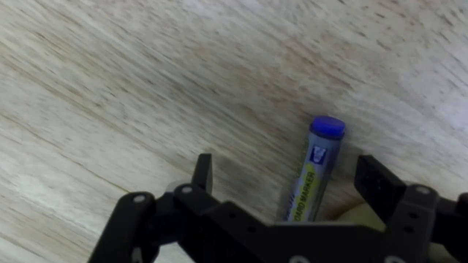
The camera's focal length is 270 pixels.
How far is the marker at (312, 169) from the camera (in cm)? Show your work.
Physical span ≈ 1.6 cm
Edges: (302, 167), (330, 175)
Span in the image = √((330 - 302)² + (175 - 167)²) = 29 px
Distance from the camera = focal length · physical span / span in the image = 270 · 1.6 / 29 = 14.9 cm
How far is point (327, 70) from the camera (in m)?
0.143
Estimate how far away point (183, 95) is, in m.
0.156
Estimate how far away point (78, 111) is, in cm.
16.6
